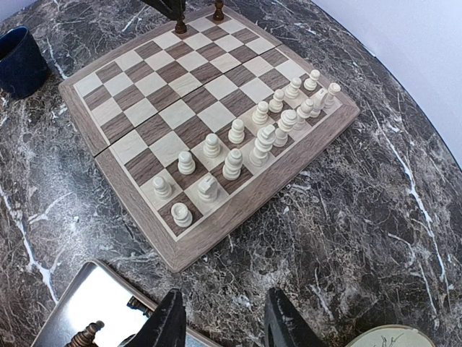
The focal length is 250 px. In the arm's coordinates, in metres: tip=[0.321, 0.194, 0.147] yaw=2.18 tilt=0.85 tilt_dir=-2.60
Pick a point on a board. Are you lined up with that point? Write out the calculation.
Board: pixel (145, 104)
Where the gripper would land, going straight down: (214, 284)
Gap right in the picture: about -0.082 m
Gap up in the picture: about 0.184 m
Picture right, in the arm's axes = (cos(yaw), sin(yaw)) = (cos(2.18), sin(2.18)) = (-0.572, 0.820)
Picture up, in the arm's axes = (-sin(yaw), cos(yaw)) = (-0.820, -0.572)
Move = gap right * picture right + gap up * picture up = -0.082 * (-0.572, 0.820) + 0.184 * (-0.820, -0.572) = (-0.104, -0.172) m
Target = tip + move = (0.321, 0.194) + (-0.104, -0.172) = (0.217, 0.022) m
Distance to move = sqrt((-0.104)^2 + (-0.172)^2) = 0.201 m
Lined up (within 0.02 m)? 0.201 >= 0.02, so no
